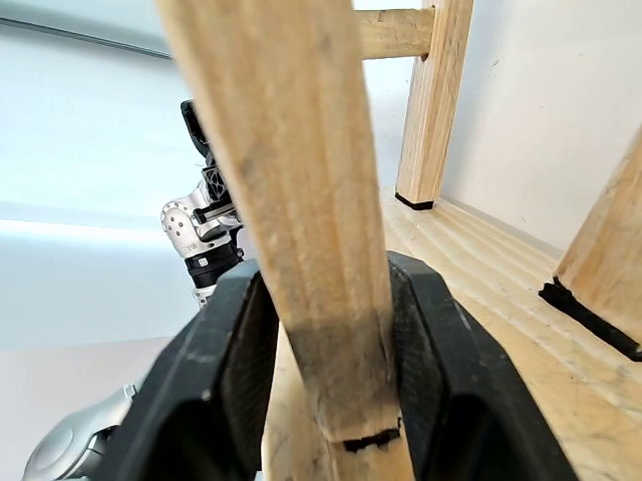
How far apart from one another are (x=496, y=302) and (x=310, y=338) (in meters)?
0.100

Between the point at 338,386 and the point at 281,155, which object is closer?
the point at 281,155

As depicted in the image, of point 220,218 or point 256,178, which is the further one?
point 220,218

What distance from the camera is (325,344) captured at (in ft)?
0.234

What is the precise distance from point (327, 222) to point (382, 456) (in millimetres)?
73

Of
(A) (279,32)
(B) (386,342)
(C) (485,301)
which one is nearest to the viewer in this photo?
(A) (279,32)

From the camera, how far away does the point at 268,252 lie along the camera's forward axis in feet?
0.200

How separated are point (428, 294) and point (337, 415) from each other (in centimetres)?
4.3

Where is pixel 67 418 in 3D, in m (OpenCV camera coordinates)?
(-0.284, 0.184, 0.330)

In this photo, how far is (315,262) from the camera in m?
0.062

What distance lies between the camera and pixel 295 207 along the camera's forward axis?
0.192 ft

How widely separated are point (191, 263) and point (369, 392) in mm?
349

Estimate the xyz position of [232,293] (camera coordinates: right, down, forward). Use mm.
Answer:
(-22, 10, 69)

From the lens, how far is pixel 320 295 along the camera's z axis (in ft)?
0.215

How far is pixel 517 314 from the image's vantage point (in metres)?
0.125

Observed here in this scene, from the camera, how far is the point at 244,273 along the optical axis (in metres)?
0.076

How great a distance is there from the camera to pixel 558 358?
0.350 feet
